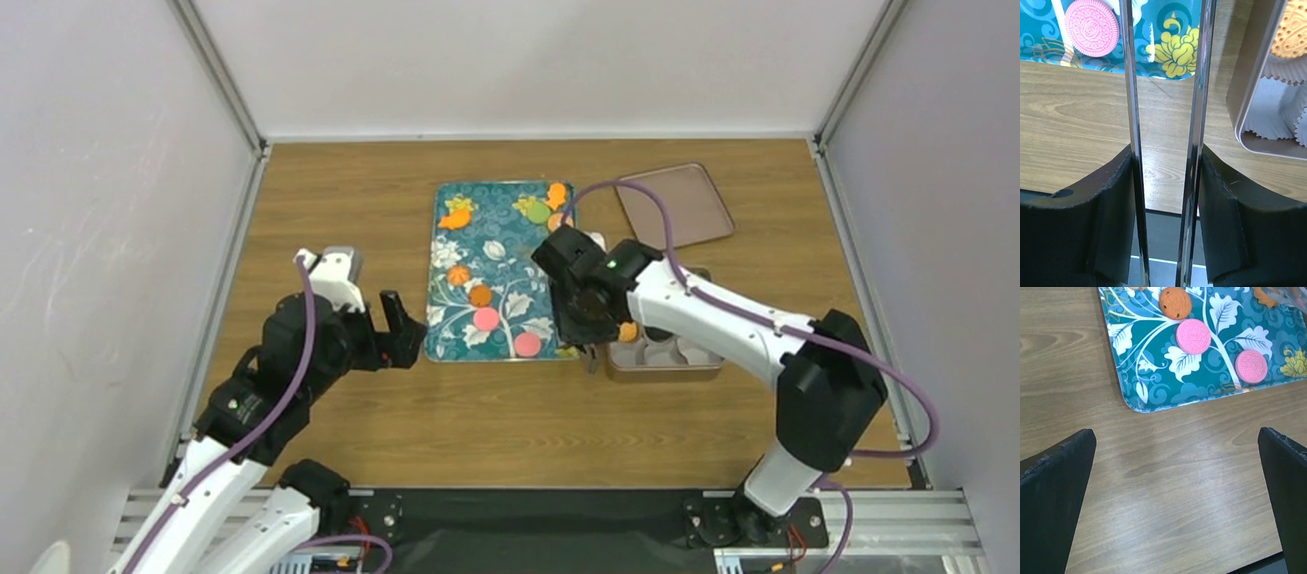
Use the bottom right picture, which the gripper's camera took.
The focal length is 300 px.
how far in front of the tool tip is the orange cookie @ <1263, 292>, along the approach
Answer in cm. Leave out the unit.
28.5
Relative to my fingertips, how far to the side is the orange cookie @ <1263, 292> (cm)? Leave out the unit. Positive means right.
+11.6
